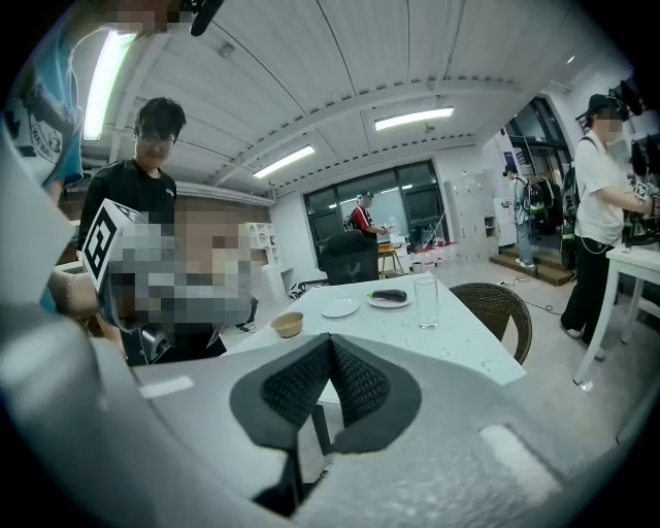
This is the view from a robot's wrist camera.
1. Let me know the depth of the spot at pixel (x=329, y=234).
It's 424.4 centimeters away.
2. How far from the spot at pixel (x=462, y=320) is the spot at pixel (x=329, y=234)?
Roughly 401.9 centimeters in a straight line.
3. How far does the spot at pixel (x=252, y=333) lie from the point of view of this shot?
199.9 centimeters from the camera.
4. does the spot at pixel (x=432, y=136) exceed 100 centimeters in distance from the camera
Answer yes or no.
Yes
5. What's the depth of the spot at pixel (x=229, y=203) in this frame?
Around 305.0 centimeters.
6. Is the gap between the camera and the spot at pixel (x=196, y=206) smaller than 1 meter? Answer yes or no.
No
